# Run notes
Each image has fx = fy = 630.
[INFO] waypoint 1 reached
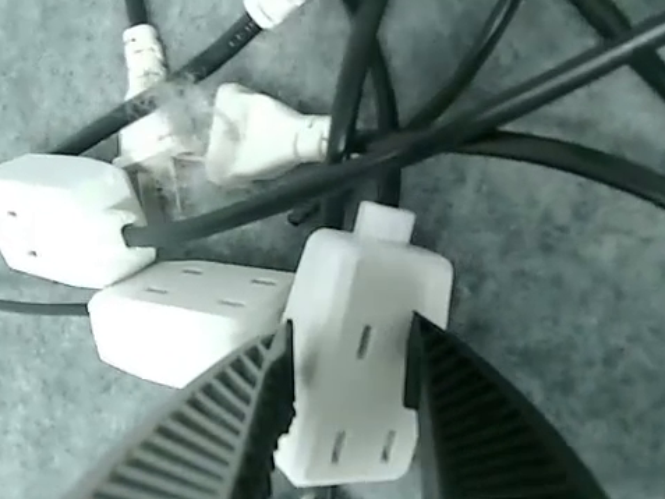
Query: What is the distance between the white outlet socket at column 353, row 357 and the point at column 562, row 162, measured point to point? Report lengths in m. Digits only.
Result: 0.054
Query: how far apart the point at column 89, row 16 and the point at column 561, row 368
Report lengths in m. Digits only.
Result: 0.159
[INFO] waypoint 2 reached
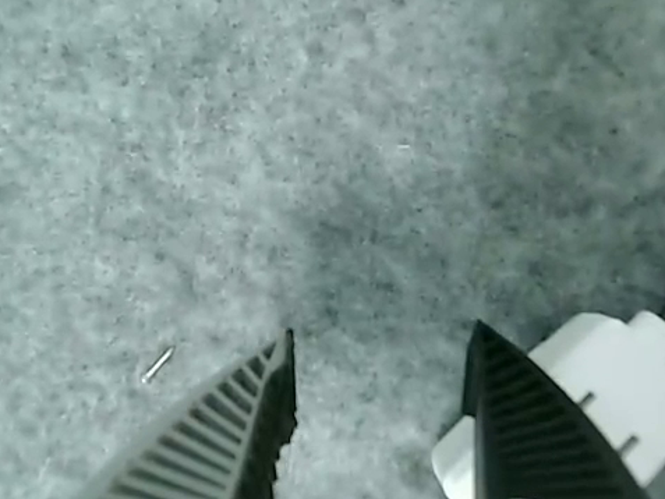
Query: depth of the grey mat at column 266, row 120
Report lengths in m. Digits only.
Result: 0.137
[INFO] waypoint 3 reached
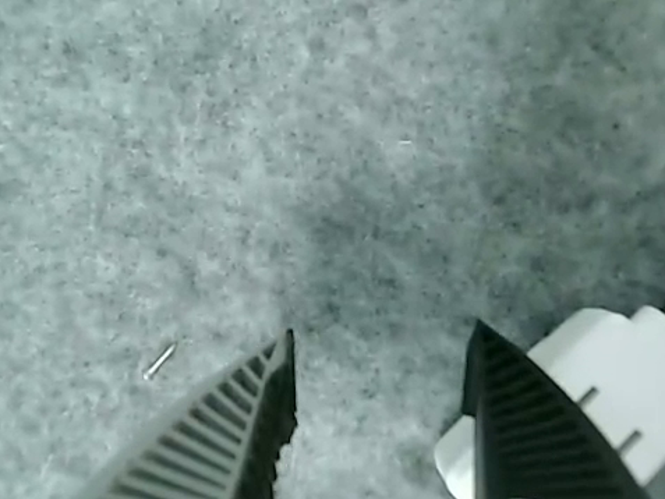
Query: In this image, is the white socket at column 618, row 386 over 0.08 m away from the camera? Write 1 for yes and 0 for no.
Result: 1
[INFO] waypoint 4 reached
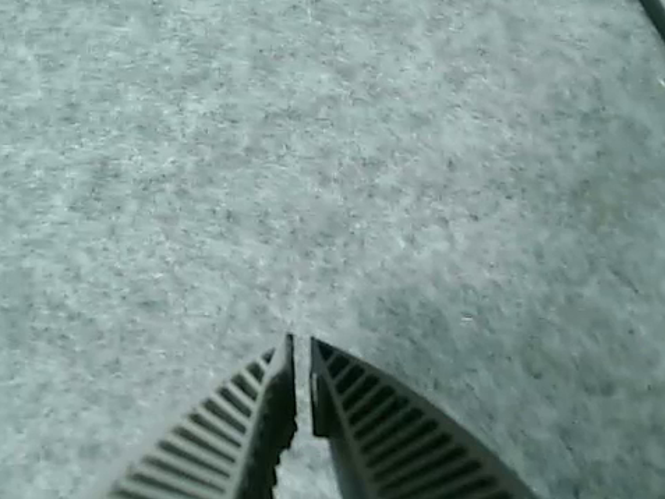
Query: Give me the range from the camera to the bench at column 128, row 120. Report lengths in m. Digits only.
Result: 0.198
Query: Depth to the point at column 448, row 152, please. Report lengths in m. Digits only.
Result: 0.189
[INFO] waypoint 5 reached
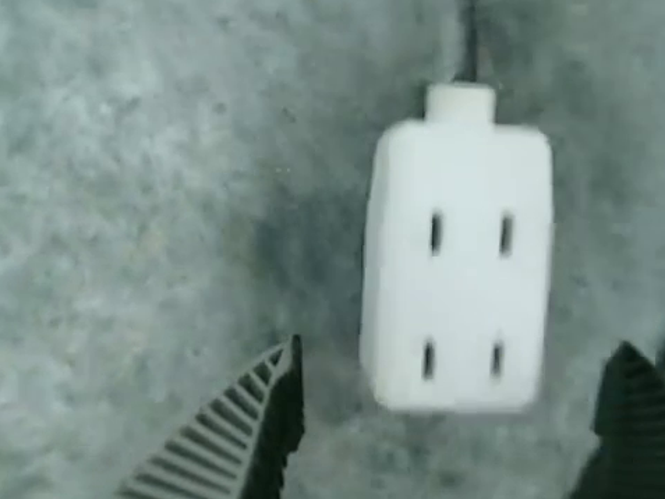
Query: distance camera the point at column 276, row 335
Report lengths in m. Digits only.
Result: 0.127
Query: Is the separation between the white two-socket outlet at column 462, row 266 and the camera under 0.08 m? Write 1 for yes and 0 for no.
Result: 0
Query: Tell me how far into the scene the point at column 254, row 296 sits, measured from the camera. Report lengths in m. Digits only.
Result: 0.125
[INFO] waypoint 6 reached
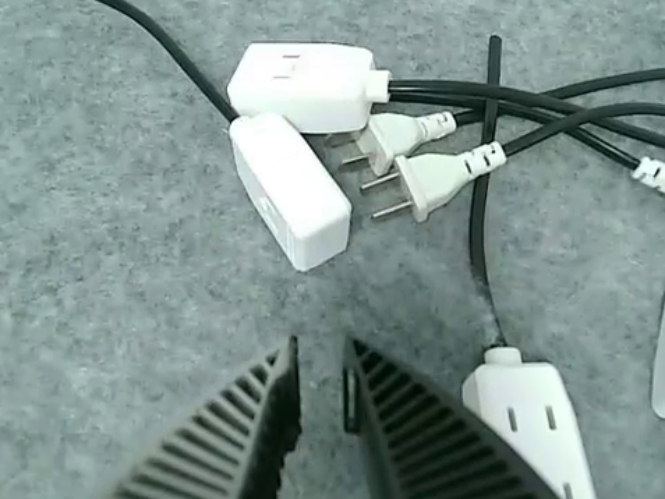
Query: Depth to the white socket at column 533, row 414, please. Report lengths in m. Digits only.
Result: 0.182
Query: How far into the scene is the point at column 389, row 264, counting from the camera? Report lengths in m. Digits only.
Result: 0.221
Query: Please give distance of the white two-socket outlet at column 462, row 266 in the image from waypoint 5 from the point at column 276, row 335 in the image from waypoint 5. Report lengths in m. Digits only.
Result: 0.042
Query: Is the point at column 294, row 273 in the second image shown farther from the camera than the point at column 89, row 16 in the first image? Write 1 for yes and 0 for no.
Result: 0
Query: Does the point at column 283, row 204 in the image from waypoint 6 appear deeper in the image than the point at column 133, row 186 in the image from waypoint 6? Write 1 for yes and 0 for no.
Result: 0
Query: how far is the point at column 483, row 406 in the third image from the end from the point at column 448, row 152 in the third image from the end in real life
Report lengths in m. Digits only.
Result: 0.075
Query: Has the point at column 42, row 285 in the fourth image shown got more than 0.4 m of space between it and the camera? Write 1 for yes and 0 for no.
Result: 0
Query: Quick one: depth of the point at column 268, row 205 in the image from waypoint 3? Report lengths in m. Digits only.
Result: 0.139
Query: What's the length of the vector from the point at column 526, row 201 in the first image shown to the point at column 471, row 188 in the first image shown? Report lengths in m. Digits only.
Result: 0.012
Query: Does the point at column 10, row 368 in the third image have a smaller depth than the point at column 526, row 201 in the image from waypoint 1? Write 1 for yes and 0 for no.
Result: 0
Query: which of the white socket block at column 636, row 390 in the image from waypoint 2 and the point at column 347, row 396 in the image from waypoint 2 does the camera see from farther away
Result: point at column 347, row 396 in the image from waypoint 2
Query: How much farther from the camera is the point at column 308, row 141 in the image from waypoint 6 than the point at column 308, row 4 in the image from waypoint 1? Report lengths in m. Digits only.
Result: 0.093
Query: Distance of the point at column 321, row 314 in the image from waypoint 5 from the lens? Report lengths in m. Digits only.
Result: 0.127
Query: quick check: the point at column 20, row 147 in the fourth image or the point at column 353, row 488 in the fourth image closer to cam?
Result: point at column 353, row 488 in the fourth image
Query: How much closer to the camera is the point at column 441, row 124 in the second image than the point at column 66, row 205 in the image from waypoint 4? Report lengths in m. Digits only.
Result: 0.056
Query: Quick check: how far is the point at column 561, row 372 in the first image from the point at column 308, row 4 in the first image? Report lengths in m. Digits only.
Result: 0.099
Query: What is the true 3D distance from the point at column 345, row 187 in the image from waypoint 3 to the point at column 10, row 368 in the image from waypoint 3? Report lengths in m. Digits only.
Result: 0.086
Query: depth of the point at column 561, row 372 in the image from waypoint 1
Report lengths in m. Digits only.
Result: 0.125
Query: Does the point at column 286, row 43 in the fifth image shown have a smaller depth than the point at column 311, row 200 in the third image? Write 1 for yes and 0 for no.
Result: 1
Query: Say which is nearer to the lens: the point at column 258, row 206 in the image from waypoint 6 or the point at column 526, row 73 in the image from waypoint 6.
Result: point at column 258, row 206 in the image from waypoint 6
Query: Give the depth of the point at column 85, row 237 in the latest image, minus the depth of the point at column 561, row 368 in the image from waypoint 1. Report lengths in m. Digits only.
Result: 0.093
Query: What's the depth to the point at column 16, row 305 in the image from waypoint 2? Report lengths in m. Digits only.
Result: 0.145
